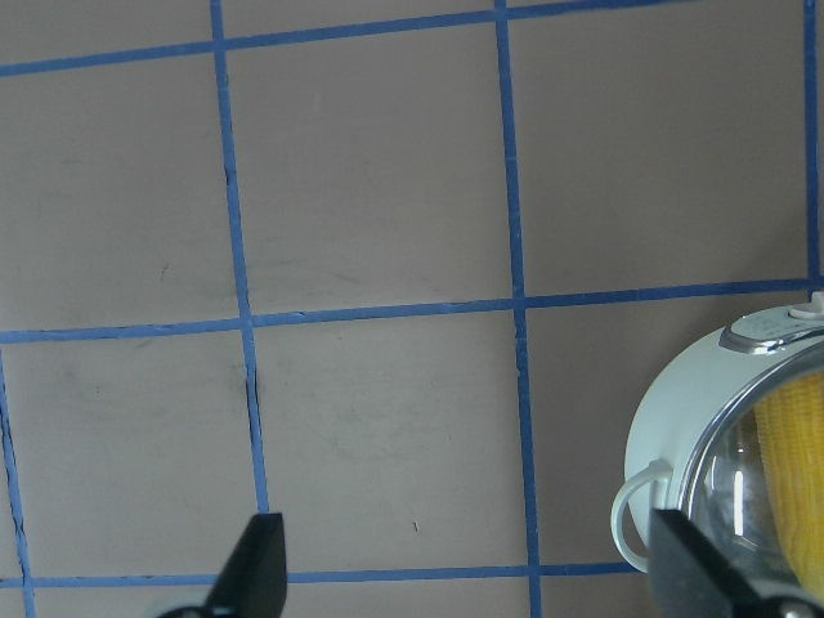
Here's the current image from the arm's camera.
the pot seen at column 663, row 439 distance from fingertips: 30cm
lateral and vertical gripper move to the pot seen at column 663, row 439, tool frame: 16cm to the right; 6cm down
